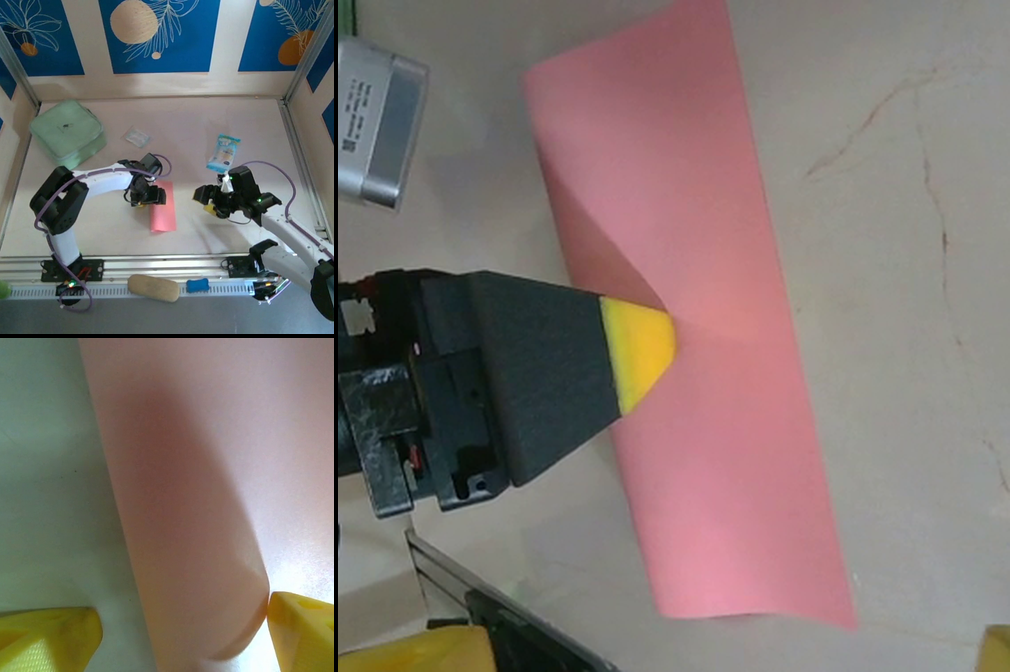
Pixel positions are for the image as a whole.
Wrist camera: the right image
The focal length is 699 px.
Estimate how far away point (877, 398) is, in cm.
18.3
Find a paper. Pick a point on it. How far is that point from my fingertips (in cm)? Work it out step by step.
Where the fingertips would meet: at (736, 660), depth ~ 9.4 cm
Paper: at (730, 466), depth ~ 24.4 cm
Forward = object depth - fingertip depth = 24.4 - 9.4 = 15.0 cm
Right of the fingertips ~ 0.0 cm
Down from the fingertips ~ -1.4 cm
Straight-line distance = sqrt(forward**2 + right**2 + down**2) = sqrt(15.0**2 + 0.0**2 + (-1.4)**2) = 15.1 cm
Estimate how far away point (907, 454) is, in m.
0.180
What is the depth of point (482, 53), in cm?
30.8
